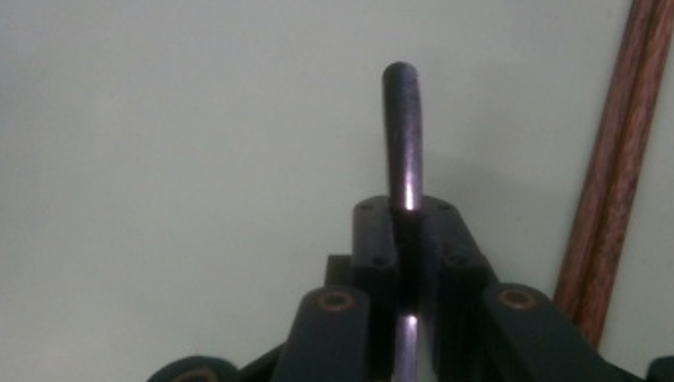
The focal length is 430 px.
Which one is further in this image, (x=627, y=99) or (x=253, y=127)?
(x=253, y=127)

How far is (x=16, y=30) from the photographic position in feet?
0.715

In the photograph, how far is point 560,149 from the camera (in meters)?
0.105

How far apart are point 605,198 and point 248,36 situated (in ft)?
0.409

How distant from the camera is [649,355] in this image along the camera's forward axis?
0.088 metres

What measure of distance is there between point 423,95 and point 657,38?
0.058m

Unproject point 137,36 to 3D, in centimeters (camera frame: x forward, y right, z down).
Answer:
(18.0, -8.1, -6.2)

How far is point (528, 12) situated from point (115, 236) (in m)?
0.157

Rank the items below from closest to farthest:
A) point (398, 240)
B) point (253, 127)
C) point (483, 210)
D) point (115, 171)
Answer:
point (398, 240) → point (483, 210) → point (253, 127) → point (115, 171)

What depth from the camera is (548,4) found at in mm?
113

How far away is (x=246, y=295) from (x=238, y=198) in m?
0.031

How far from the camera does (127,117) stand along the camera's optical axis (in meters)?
0.173

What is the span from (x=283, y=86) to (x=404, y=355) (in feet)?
0.314

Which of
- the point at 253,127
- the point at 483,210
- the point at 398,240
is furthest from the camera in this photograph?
the point at 253,127

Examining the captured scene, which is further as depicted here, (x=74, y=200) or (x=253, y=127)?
(x=74, y=200)

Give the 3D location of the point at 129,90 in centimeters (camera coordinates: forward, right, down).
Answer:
(17.6, -8.2, -4.0)

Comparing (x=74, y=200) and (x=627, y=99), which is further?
(x=74, y=200)

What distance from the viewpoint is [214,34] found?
163mm

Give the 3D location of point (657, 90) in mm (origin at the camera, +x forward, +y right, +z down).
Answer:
(97, 76, -24)

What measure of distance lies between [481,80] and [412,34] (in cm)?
2.6

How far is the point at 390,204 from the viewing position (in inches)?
3.66

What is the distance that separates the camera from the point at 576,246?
9.5cm

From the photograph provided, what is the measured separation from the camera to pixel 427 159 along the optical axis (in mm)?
119
